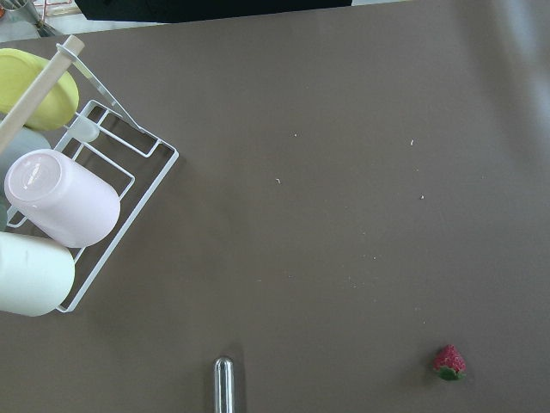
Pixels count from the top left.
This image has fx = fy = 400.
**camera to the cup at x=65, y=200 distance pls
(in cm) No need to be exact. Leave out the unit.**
33

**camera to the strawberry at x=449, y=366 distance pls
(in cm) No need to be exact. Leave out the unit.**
43

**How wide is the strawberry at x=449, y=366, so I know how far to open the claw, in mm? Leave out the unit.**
31

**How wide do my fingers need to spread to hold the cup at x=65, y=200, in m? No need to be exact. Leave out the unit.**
0.06

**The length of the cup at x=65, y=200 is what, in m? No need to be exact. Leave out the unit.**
0.10

